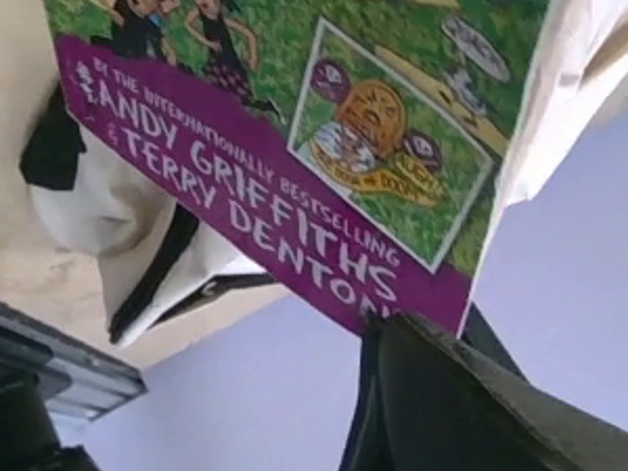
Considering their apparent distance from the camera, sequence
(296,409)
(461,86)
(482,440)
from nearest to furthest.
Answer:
1. (482,440)
2. (461,86)
3. (296,409)

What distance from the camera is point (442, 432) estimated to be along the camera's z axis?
11.6 cm

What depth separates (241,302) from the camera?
875mm

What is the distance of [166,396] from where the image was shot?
37.92 inches

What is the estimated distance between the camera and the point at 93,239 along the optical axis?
1.458 feet

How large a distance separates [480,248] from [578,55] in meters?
0.313

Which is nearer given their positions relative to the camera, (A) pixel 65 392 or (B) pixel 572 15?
(B) pixel 572 15

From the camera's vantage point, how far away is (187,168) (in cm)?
21.5

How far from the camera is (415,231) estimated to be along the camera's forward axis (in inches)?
6.56

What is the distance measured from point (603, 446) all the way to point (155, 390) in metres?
0.907

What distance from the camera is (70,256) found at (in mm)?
547

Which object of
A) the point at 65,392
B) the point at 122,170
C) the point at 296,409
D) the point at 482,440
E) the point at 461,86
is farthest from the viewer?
the point at 296,409

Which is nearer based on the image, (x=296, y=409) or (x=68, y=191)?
(x=68, y=191)

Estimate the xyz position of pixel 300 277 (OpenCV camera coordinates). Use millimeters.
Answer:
(-4, 9, 207)

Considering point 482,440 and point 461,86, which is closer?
point 482,440

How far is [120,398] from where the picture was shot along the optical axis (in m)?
0.948

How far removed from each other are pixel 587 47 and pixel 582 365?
1.788ft

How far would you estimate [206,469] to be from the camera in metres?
0.942

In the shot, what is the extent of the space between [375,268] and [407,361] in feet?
0.170

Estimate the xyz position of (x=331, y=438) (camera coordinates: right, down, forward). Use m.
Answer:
(0.013, 0.202, 0.934)

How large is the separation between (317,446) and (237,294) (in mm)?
196

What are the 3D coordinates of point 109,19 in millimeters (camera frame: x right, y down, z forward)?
(-46, -48, 196)

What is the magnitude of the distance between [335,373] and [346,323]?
752mm
